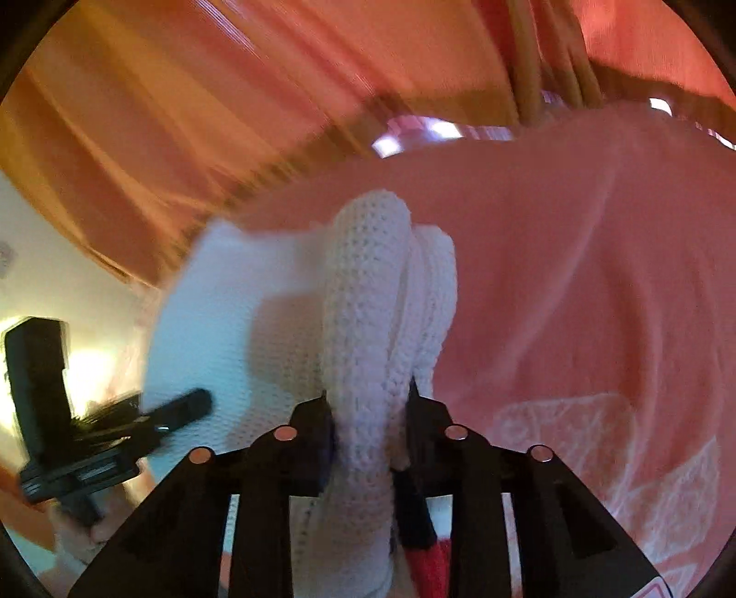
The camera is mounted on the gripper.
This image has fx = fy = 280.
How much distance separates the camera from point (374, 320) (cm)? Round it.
10 cm
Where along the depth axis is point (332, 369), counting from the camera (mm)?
101 mm
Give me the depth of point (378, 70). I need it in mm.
274 mm
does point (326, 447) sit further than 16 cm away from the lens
No
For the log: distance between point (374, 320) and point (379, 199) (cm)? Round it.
5 cm
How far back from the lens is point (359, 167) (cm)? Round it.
39 cm
